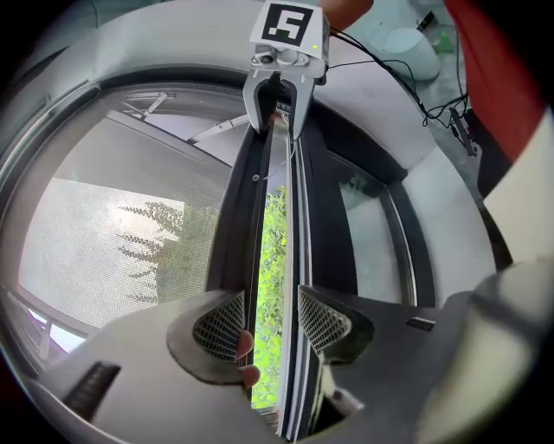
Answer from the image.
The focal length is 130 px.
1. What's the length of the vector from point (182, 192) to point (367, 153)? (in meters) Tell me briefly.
Straight-line distance, point (182, 192) to point (367, 153): 0.752 m.
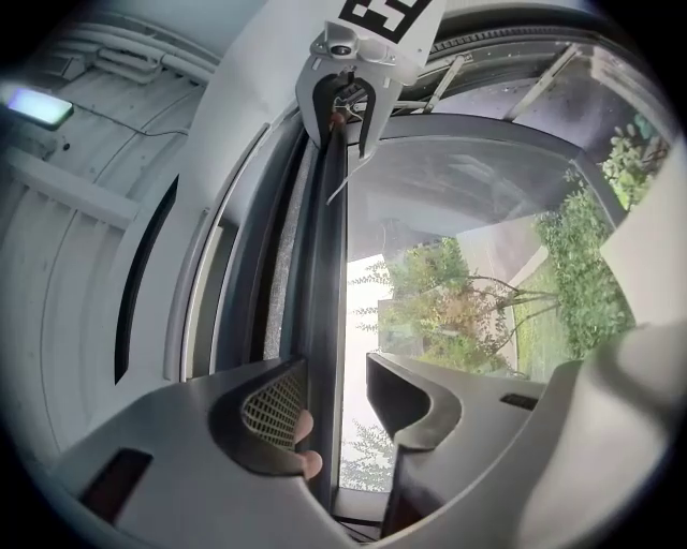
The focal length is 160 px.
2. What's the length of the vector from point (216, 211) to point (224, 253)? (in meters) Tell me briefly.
Straight-line distance, point (216, 211) to point (224, 253): 0.663 m.
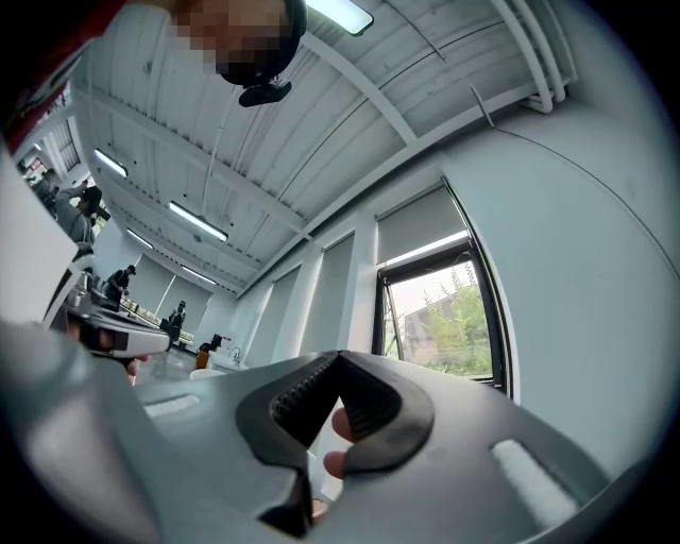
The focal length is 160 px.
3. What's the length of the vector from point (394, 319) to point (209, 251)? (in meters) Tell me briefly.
Straight-line distance, point (394, 319) to point (209, 251): 4.361 m.
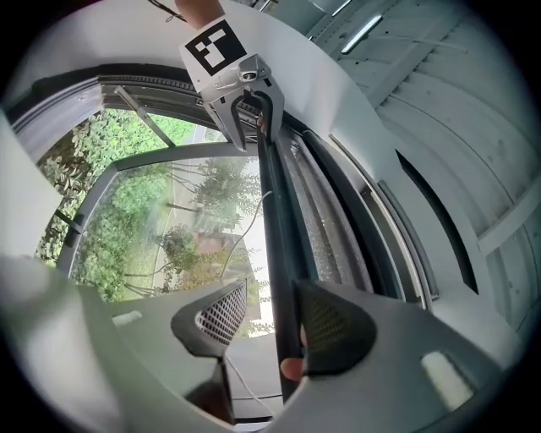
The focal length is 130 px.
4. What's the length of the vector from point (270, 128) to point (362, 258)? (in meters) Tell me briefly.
Straight-line distance, point (270, 128) to point (362, 258): 0.256 m.
